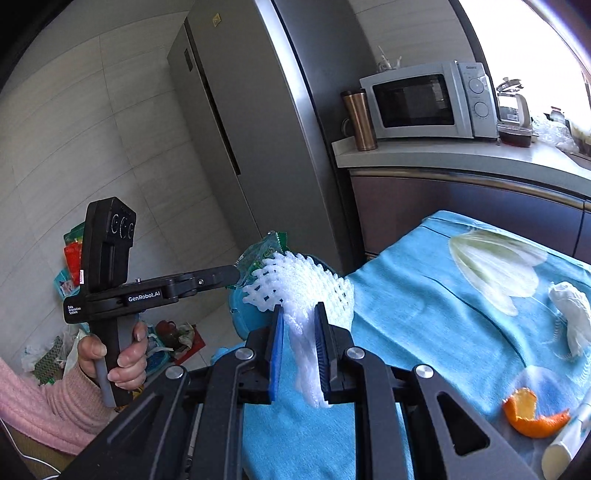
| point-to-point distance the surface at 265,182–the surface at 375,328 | 31 inches |
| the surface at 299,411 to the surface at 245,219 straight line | 45 inches |
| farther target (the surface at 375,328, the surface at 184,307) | the surface at 184,307 |
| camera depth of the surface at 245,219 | 48 inches |
